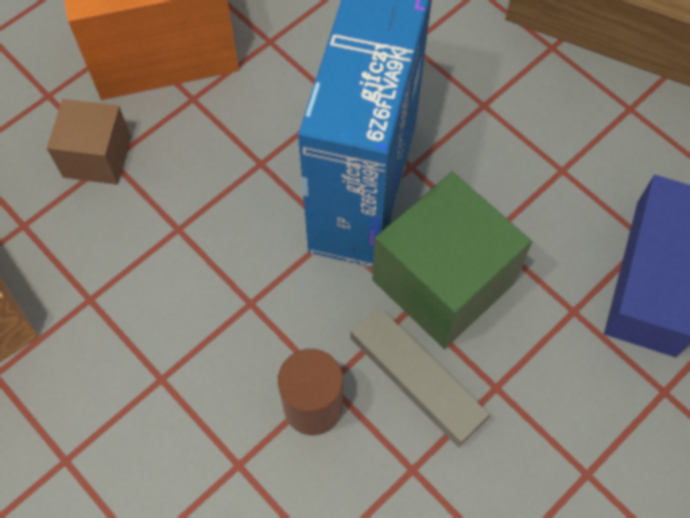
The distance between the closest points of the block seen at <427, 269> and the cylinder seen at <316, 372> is 4.4 cm.
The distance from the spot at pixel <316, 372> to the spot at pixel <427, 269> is 5.8 cm.
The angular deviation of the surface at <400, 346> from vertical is 90°.
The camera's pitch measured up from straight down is 25°.
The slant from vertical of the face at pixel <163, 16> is 0°.
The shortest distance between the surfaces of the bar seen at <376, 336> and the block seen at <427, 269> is 0.9 cm.
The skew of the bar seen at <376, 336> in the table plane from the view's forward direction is 43°.
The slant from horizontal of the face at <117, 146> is 90°.
